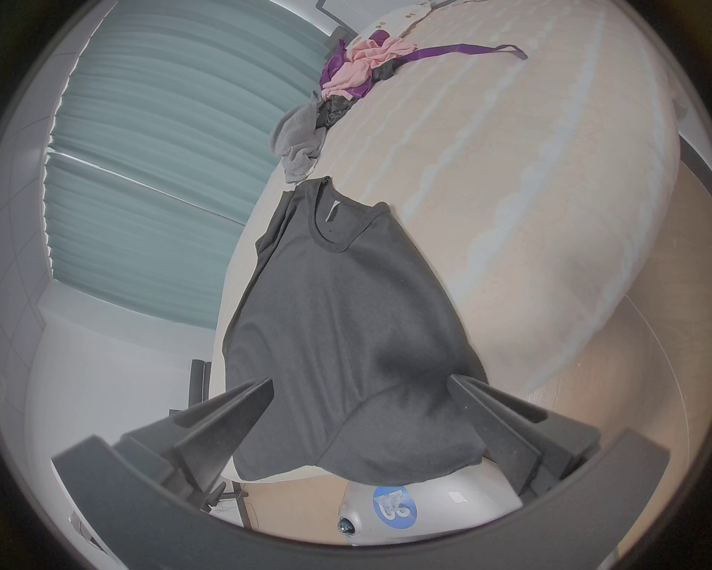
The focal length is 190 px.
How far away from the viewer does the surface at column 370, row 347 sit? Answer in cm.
13.8 centimetres
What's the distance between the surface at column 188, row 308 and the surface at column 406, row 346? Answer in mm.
2743 millimetres
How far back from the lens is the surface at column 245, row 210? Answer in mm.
1496 millimetres
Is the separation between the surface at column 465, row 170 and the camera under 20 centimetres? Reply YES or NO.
YES
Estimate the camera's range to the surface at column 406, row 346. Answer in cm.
11.5 centimetres
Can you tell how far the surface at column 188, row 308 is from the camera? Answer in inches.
74.4 inches
